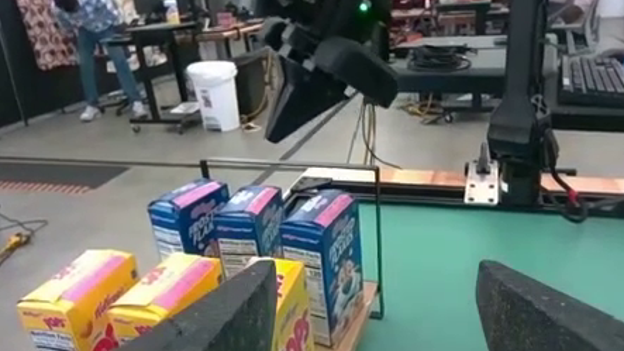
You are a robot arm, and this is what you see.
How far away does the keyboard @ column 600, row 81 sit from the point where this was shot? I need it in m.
1.04 meters
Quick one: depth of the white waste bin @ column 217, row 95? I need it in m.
4.34 meters
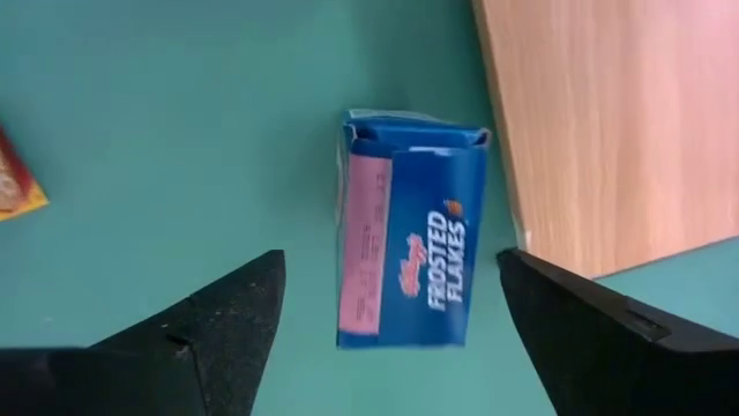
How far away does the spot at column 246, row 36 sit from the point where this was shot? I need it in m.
0.20 meters
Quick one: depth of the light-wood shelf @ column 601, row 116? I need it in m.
0.18 meters
